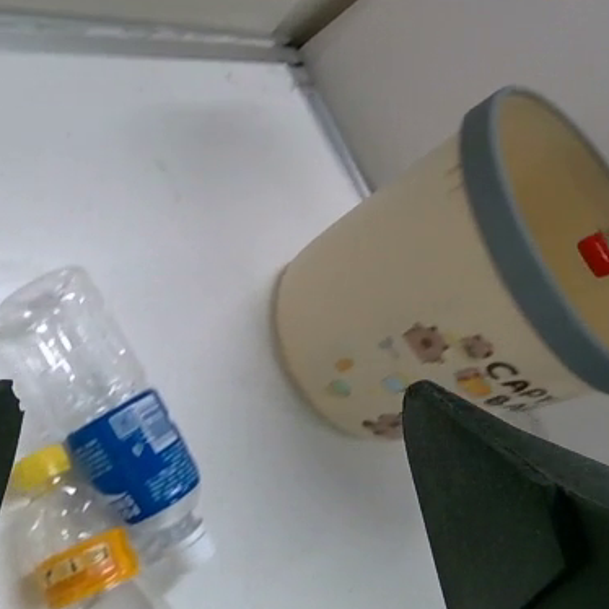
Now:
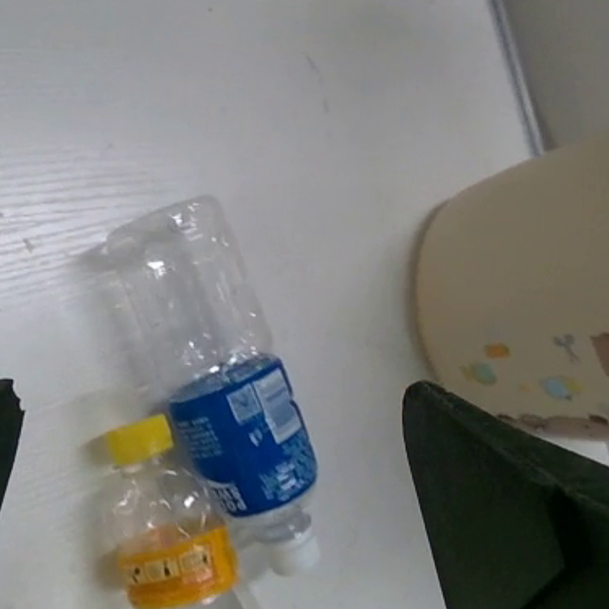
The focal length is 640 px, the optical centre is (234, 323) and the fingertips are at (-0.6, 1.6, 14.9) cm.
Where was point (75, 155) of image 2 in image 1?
out of view
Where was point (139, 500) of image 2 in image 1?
[47, 519]
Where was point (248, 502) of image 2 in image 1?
[141, 506]
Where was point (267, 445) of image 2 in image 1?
[148, 455]
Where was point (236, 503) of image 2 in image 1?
[131, 510]
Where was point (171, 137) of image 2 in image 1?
[45, 230]
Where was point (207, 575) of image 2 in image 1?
[109, 567]
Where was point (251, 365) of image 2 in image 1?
[129, 396]
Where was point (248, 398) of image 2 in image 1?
[127, 417]
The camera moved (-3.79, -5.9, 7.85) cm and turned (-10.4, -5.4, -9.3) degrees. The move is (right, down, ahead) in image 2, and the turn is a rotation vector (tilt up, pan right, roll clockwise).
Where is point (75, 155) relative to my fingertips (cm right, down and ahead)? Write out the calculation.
Match in image 1: out of view, so can't triangulate
Depth ~ 34.6 cm
Right of the camera = (x - centre x) * depth / focal length = (75 - 234) * 34.6 / 640 = -8.6 cm
Down from the camera = (y - centre y) * depth / focal length = (155 - 323) * 34.6 / 640 = -9.1 cm
From the fingertips = (right, down, depth) - fingertips = (-8.6, -9.1, 34.6) - (-0.6, 1.6, 14.9) = (-8.0, -10.7, 19.7) cm
Would the fingertips close on that exact spot? no
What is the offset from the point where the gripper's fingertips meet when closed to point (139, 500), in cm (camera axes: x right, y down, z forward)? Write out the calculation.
Match in image 1: (47, 519)
Lens distortion: small
Without the rotation = (47, 519) rotated by (10.4, 5.4, 9.3) degrees = (98, 369)
Disparity in y = 369 - 500 = -131 px
Pixels from centre = 369 - 323 = 46 px
Depth = (focal length * move down - pixels from centre * move ahead) / disparity = (640 * (-5.9) - 46 * 7.85) / (-131) = (-3776 - 361.1) / (-131) = -4137.1 / (-131) = 31.6 cm
Right of the camera = (x - centre x) * depth / focal length = (139 - 234) * 31.6 / 640 = -4.7 cm
Down from the camera = (y - centre y) * depth / focal length = (500 - 323) * 31.6 / 640 = 8.7 cm
From the fingertips = (right, down, depth) - fingertips = (-4.7, 8.7, 31.6) - (-0.6, 1.6, 14.9) = (-4.1, 7.1, 16.7) cm
Would the fingertips close on that exact spot? no
